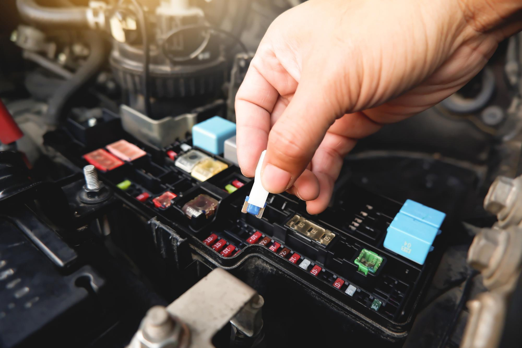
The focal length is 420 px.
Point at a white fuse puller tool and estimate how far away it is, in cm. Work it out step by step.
Position in the image: (256, 193)
Edge pixels: (253, 214), (263, 151)
Size in pixels = √((263 - 253)² + (214 - 151)²) = 64 px
Real size ≈ 3.8 cm
Depth = focal length · real size / size in pixels = 420 · 3.8 / 64 = 24.9 cm
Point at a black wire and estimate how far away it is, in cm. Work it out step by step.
Position in the image: (202, 45)
Edge pixels: (161, 46), (237, 37)
Size in pixels = √((237 - 161)² + (46 - 37)²) = 77 px
Real size ≈ 6.1 cm
Depth = focal length · real size / size in pixels = 420 · 6.1 / 77 = 33.3 cm
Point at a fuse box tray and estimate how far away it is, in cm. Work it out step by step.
Position in the image: (271, 232)
Edge pixels: (45, 139), (424, 289)
Size in pixels = √((424 - 45)² + (289 - 139)²) = 408 px
Real size ≈ 26.1 cm
Depth = focal length · real size / size in pixels = 420 · 26.1 / 408 = 26.9 cm
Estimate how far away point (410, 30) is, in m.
0.217
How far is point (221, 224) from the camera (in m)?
0.278
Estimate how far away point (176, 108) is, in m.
0.365
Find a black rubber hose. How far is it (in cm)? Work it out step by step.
Position in the image: (77, 78)
Edge pixels: (48, 123), (102, 39)
Size in pixels = √((102 - 48)² + (123 - 39)²) = 100 px
Real size ≈ 9.8 cm
Depth = focal length · real size / size in pixels = 420 · 9.8 / 100 = 41.2 cm
